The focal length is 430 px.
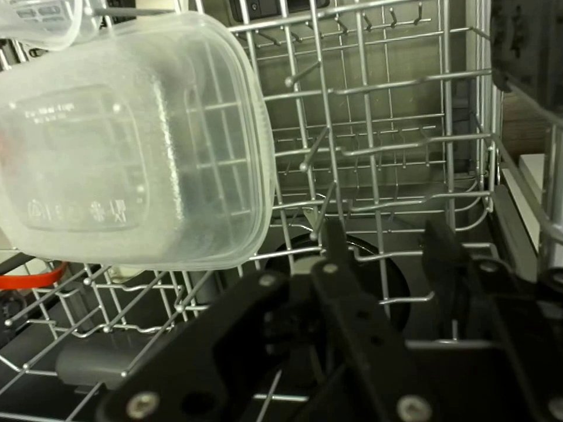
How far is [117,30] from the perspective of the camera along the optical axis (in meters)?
0.254

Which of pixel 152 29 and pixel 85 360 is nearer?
pixel 152 29

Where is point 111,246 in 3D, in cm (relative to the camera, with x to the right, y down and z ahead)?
(-10.0, 2.1, 26.2)

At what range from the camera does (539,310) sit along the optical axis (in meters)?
0.095

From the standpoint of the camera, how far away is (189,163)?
0.778 ft

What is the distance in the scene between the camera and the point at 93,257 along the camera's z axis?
10.73 inches

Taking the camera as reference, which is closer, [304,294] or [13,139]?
[304,294]

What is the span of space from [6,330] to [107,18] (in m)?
0.315

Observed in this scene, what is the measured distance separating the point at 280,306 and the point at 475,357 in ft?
0.167

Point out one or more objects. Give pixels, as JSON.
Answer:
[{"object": "clear bowl", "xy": [127, 146]}, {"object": "dish washing machine rack", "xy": [365, 93]}]

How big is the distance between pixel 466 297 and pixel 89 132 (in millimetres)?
212

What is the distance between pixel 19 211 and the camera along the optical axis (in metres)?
0.283

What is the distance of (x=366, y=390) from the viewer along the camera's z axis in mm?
72

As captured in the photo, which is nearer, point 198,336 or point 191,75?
point 198,336

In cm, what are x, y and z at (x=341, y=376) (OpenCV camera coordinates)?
(1.2, 3.2, 8.3)

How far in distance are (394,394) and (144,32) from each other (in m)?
0.241

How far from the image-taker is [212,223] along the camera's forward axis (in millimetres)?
252

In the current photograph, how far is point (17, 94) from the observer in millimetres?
261
